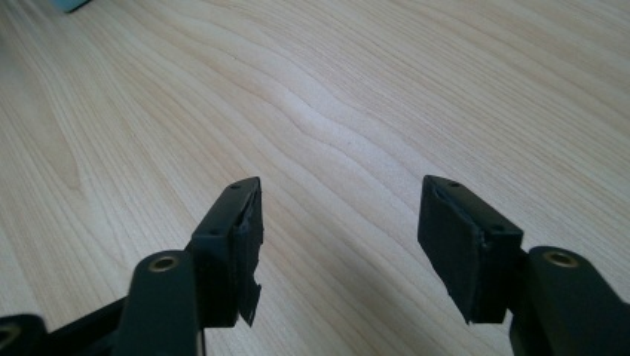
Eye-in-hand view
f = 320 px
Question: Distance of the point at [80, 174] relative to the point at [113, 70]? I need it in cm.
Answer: roughly 7.2 cm

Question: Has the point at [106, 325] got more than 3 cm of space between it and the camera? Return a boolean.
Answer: true

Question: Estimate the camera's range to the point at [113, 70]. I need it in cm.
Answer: roughly 20.2 cm

